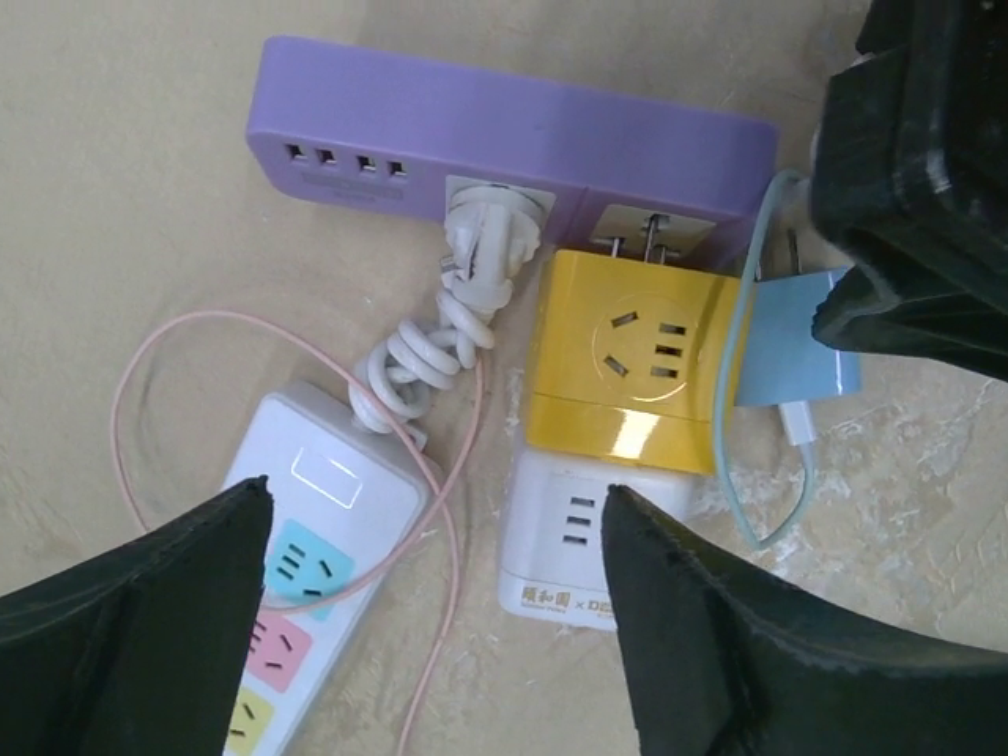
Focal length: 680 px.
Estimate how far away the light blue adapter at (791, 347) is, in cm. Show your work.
Actual span: about 4.2 cm
Edge pixels: (780, 277), (800, 402)
Span in the image = sqrt((800 - 780)^2 + (402 - 277)^2) = 127 px
Distance = focal length * actual span / span in the image = 680 * 4.2 / 127 = 22.5 cm
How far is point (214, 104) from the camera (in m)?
0.28
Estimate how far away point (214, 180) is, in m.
0.29
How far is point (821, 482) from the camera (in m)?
0.26
